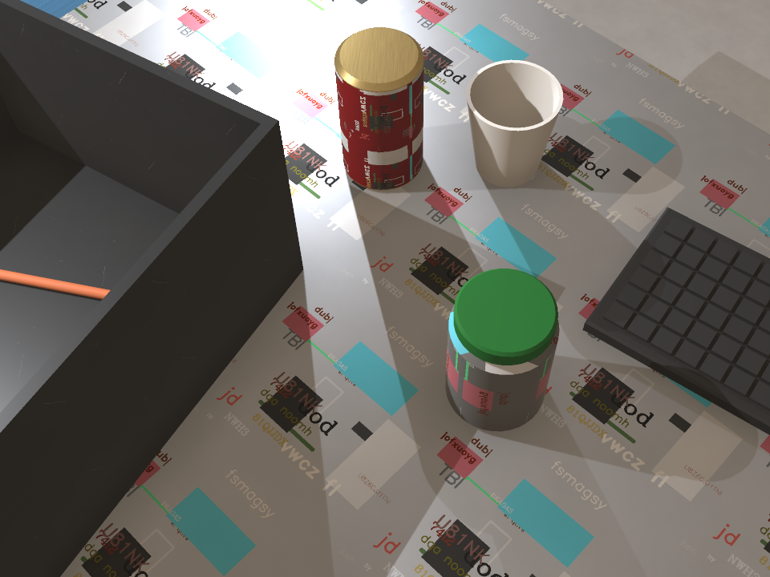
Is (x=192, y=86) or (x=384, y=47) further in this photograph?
(x=384, y=47)

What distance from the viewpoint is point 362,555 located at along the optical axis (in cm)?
65.9

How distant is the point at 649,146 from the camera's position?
842mm

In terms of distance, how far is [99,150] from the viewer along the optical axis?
0.805m

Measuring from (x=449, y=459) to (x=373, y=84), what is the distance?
0.891 feet

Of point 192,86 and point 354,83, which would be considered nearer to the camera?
point 192,86

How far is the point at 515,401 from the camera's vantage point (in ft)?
2.167

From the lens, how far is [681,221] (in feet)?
2.553

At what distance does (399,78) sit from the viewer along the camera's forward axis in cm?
72.4

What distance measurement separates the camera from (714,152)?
2.746 ft

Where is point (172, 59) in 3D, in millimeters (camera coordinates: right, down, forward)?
(-192, -208, 912)

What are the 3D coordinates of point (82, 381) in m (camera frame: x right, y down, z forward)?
(-0.173, 0.053, 0.574)

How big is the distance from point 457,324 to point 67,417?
0.782 ft

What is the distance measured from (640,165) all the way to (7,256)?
0.516 m

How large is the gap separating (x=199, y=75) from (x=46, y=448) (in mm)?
433

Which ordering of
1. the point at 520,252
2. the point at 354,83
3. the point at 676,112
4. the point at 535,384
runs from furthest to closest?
1. the point at 676,112
2. the point at 520,252
3. the point at 354,83
4. the point at 535,384

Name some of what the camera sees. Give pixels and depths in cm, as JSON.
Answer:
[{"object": "cup", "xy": [512, 106], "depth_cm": 82.0}]

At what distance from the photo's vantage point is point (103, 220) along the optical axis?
81.0cm
